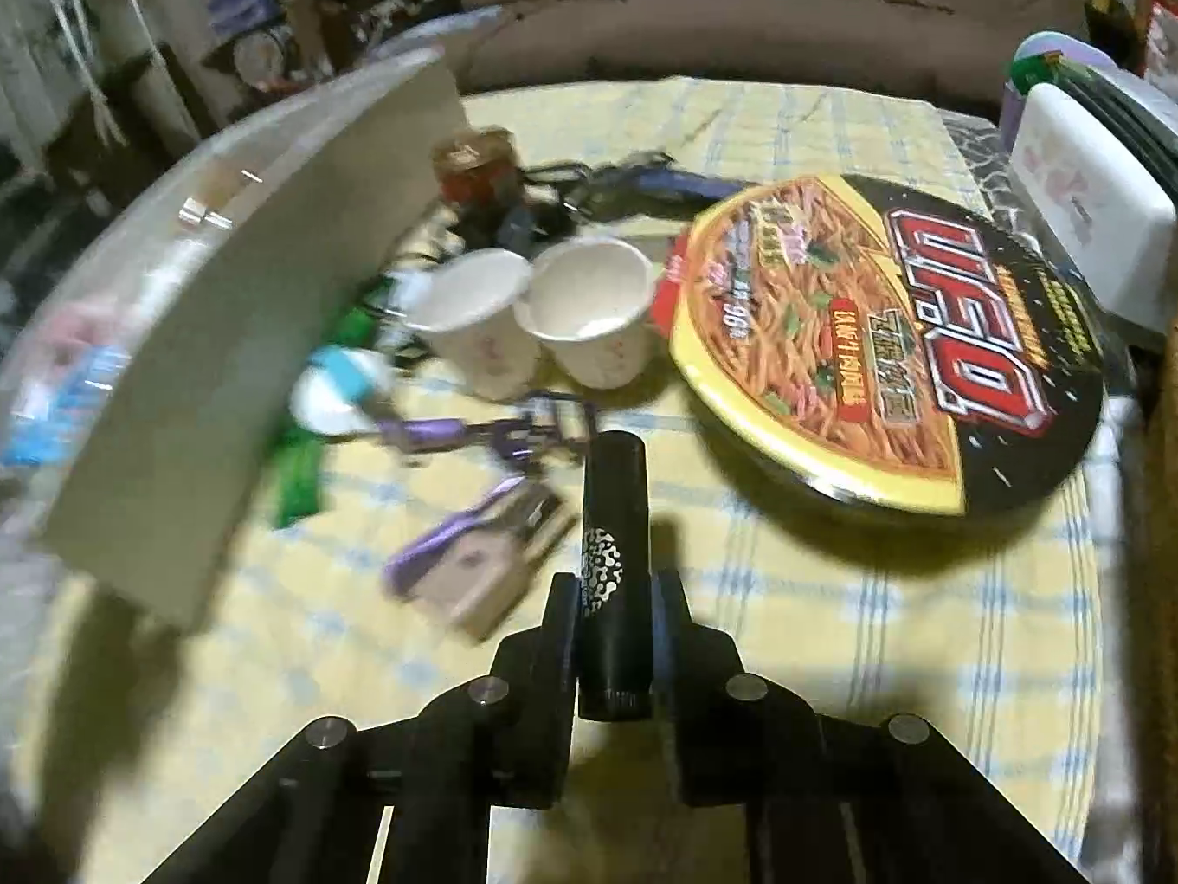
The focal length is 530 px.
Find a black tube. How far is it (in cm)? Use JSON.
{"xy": [614, 567], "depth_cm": 12.1}
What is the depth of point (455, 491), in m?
0.20
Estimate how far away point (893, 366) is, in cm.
14.3
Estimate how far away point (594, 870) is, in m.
0.12
